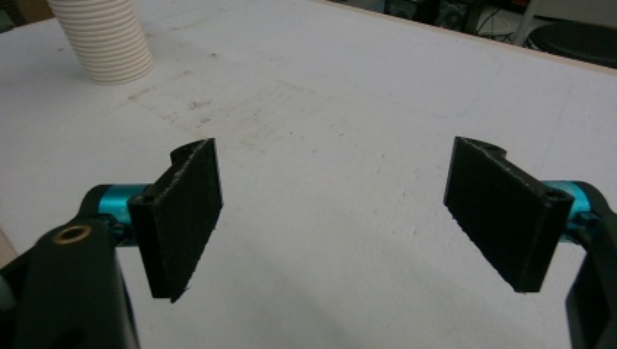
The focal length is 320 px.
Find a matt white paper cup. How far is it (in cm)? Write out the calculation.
Location: (99, 23)
Edges: (73, 46), (137, 22)
Span in pixels = √((137 - 73)² + (46 - 22)²) = 68 px
Real span ≈ 6.8 cm
Depth = focal length × real span / span in pixels = 320 × 6.8 / 68 = 32.0 cm
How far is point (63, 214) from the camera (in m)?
0.218
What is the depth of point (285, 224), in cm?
21.0
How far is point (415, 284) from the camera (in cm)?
17.9
